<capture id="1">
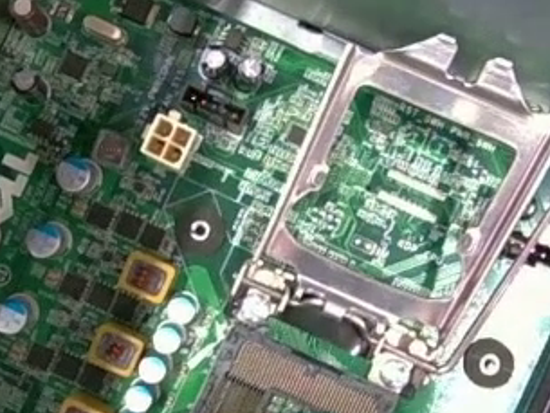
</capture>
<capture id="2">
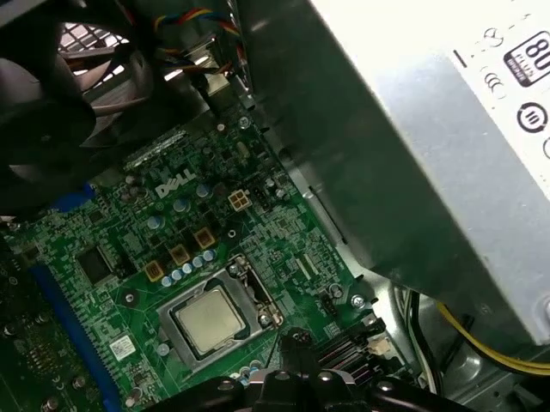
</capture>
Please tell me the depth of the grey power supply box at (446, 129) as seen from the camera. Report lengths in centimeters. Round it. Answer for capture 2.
7 cm
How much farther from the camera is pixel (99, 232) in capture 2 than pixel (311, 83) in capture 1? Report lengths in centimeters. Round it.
4 cm
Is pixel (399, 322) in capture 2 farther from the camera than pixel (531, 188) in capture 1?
yes
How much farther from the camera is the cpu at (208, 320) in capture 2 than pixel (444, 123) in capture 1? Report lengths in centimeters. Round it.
3 cm
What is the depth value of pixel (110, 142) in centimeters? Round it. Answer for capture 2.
16 cm
